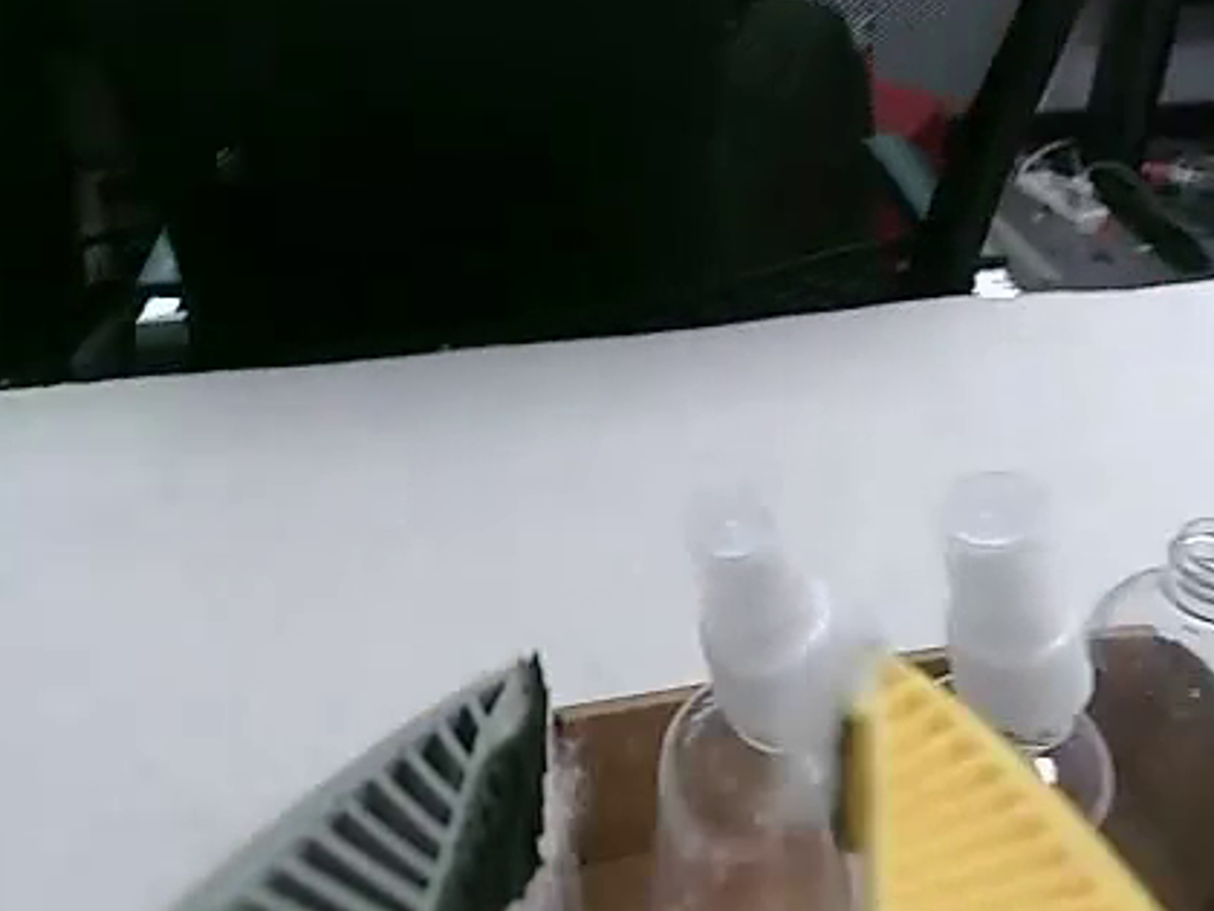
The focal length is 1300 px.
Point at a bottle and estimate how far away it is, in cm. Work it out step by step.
Pixel: (1021, 666)
Opposite edges: (949, 667), (1082, 639)
Apparent size = sqrt((1082 - 949)**2 + (667 - 639)**2) = 136 px
True size ~ 2.3 cm
Distance = focal length * true size / apparent size = 1300 * 2.3 / 136 = 22.0 cm
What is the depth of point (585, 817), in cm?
30.8
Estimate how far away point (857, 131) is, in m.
0.655
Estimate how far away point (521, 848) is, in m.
0.114
